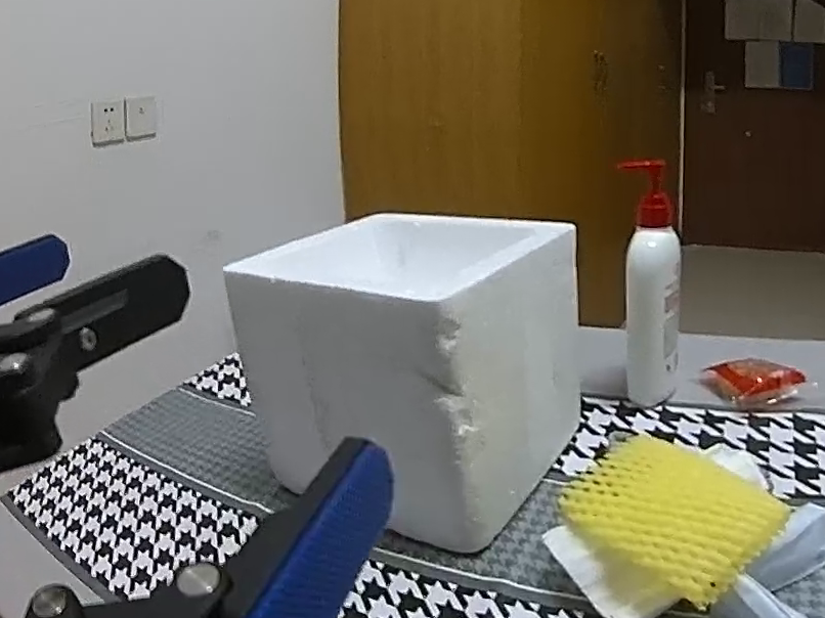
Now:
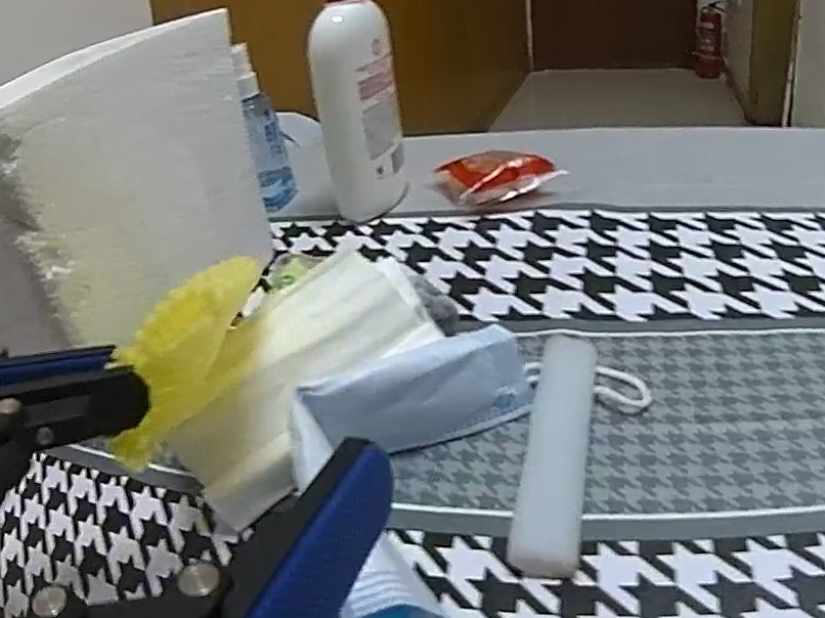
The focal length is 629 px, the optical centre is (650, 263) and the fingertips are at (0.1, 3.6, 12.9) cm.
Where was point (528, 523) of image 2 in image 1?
out of view
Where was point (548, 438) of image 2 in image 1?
out of view
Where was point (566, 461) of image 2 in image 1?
out of view
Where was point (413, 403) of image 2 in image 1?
[783, 559]
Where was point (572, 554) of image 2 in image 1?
out of view
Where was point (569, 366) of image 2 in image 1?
out of view
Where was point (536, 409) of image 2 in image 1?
out of view
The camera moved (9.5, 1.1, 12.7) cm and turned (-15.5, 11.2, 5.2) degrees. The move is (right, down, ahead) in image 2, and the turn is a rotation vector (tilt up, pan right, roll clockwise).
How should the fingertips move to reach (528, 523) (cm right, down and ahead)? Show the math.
Match in image 1: out of view, so can't triangulate
Estimated depth ≈ 18.6 cm
Right of the camera ≈ -3.9 cm
Down from the camera ≈ 8.3 cm
From the fingertips = (right, down, depth) - fingertips = (-3.9, 8.3, 18.6) - (0.1, 3.6, 12.9) = (-4.0, 4.7, 5.7) cm
Would closing now pinch that exact spot? no
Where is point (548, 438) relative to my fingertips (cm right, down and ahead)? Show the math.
Match in image 1: out of view, so can't triangulate
Estimated depth ≈ 21.8 cm
Right of the camera ≈ -3.7 cm
Down from the camera ≈ 6.3 cm
From the fingertips = (right, down, depth) - fingertips = (-3.7, 6.3, 21.8) - (0.1, 3.6, 12.9) = (-3.8, 2.7, 8.9) cm
Would closing now pinch that exact spot? no
